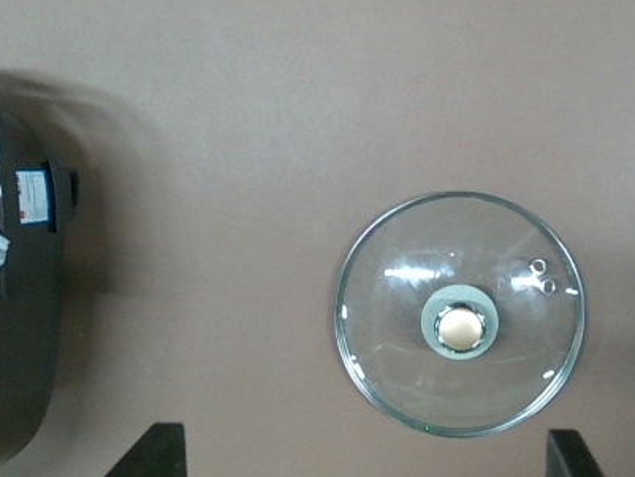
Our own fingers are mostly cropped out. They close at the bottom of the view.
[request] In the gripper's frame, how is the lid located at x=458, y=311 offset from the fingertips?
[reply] 2.2 in to the right, 1.6 in down and 14.6 in forward
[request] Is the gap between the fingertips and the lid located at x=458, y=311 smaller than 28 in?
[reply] yep
